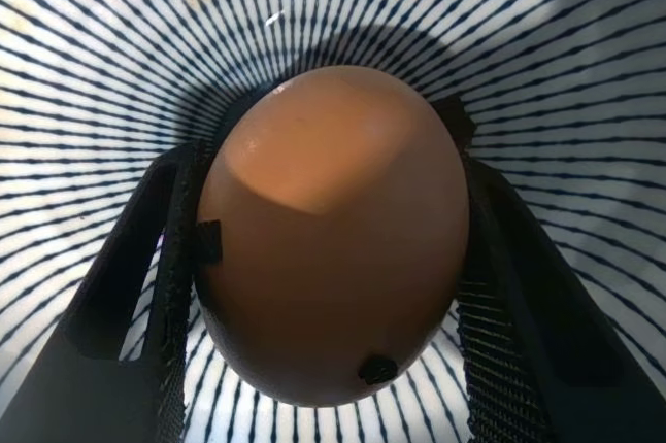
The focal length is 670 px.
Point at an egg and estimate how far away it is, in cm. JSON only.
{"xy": [333, 204], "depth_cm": 8.9}
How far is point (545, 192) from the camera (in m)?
0.133
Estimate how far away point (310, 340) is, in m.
0.094
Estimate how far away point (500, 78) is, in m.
0.123
